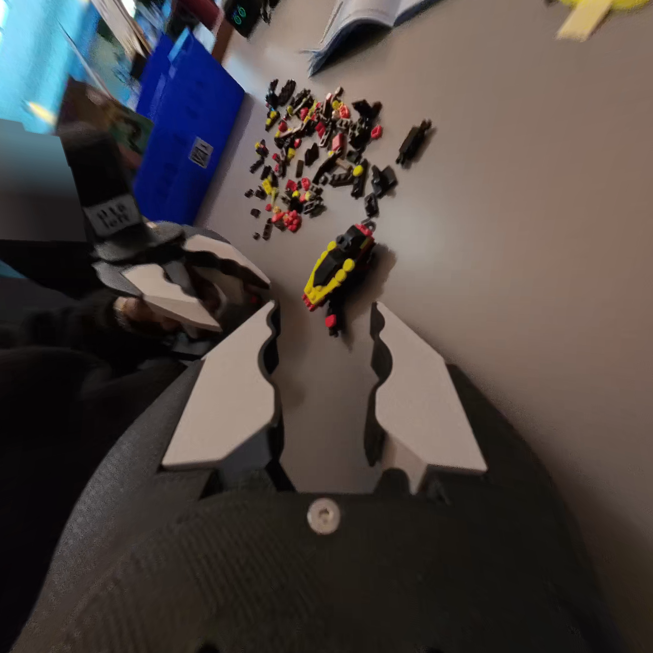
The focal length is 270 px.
does the brick car at (338, 275) sit further than 98mm away from the lens
Write 1 for yes and 0 for no.
1
Taking depth into account, what's the distance between the surface at (430, 233) and the brick car at (338, 275), in mm? Digits only.
58
Depth check: which is nearer the camera, the surface at (427, 229) or the surface at (206, 70)?
surface at (427, 229)
From where this photo was taken, how far away is the surface at (479, 193), in mm? Digits only.
142
Work out how far the surface at (479, 193) is from the surface at (42, 571). Give it in mm. Digits only.
309
Looking at this photo, what's the depth of the surface at (42, 571), in mm? Digits only.
149
